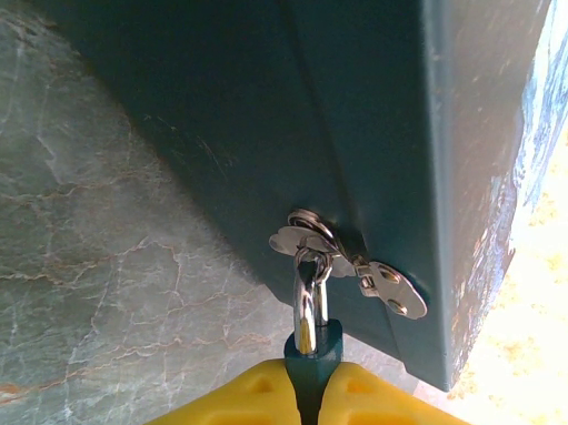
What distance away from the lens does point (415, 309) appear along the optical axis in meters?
0.09

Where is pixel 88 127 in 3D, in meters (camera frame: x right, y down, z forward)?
(-0.044, -0.019, 0.101)

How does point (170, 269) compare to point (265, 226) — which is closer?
point (265, 226)

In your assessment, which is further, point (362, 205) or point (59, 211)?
point (59, 211)

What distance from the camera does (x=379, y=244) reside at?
0.08 meters

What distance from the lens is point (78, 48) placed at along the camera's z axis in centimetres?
9.1

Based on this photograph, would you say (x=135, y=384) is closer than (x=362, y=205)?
No

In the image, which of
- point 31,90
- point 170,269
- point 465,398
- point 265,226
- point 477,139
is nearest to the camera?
point 477,139

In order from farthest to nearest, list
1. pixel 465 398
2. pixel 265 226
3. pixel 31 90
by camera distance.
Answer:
pixel 465 398, pixel 265 226, pixel 31 90

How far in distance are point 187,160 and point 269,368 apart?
5.2 cm

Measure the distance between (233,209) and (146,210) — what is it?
2.6 centimetres

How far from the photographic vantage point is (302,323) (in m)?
0.08

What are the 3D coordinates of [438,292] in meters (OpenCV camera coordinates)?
(0.031, 0.016, 0.086)

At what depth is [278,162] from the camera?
0.261ft

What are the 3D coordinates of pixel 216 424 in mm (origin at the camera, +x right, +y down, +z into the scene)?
(-11, 34, 70)

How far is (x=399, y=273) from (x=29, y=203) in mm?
80

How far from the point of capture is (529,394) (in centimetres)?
55.8

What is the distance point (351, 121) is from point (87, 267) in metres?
0.09

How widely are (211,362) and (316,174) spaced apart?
123 mm

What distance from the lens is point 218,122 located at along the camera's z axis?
0.08 metres

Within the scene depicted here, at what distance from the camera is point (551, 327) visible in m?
0.58

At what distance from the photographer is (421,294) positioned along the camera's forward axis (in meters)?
0.09

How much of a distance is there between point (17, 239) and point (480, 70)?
0.10m
